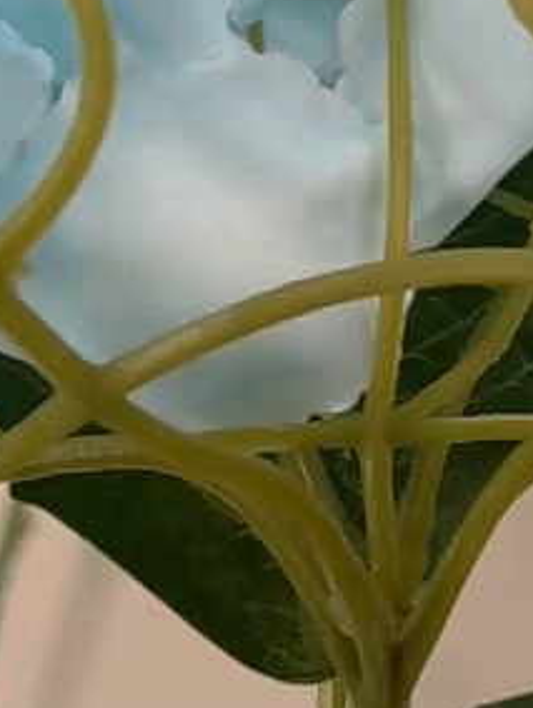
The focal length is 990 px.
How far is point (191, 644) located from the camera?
24.7 cm

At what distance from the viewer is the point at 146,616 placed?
25.5 centimetres

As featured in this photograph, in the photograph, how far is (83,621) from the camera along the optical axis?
0.868 ft

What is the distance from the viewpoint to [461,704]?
0.21m
